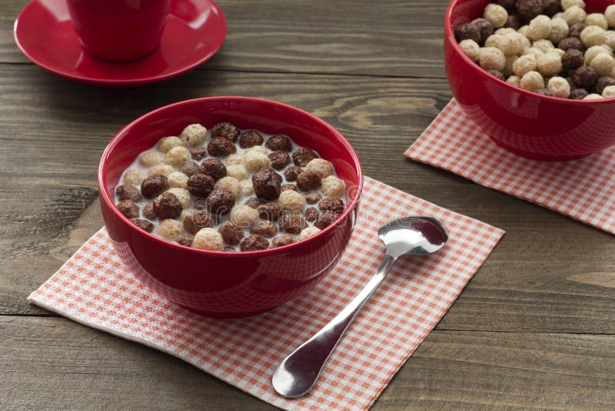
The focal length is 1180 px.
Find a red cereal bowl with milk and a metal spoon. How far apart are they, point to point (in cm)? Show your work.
Red cereal bowl with milk: pixel (248, 262), depth: about 60.1 cm
Metal spoon: pixel (333, 332), depth: about 65.3 cm
Difference across the image: about 6.0 cm
Depth difference = 65.3 - 60.1 = 5.2 cm
Total distance = sqrt(difference across the image^2 + depth difference^2) = sqrt(6.0^2 + 5.2^2) = 7.9 cm
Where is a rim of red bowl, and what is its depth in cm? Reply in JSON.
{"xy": [220, 252], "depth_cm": 59.7}
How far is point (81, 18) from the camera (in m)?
0.820
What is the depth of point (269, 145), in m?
0.697
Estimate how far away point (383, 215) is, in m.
0.738
